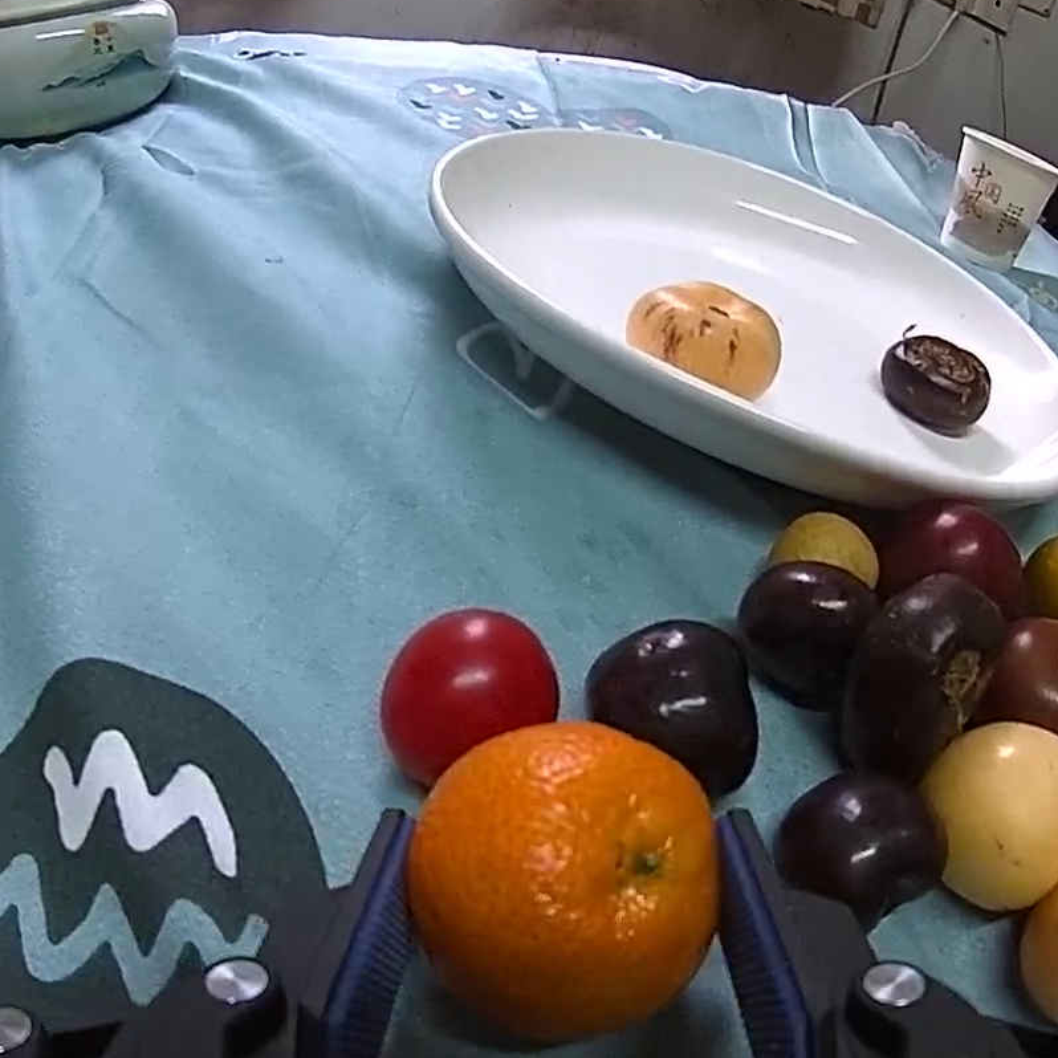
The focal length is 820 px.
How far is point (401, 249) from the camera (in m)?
0.27
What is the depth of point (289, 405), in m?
0.20
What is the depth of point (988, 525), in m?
0.18
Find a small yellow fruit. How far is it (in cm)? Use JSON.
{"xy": [816, 536], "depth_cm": 18.4}
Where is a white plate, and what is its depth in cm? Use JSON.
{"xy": [558, 224], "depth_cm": 29.9}
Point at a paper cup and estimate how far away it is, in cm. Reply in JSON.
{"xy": [1000, 188], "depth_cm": 40.0}
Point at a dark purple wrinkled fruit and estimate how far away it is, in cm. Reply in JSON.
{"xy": [801, 613], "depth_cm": 16.1}
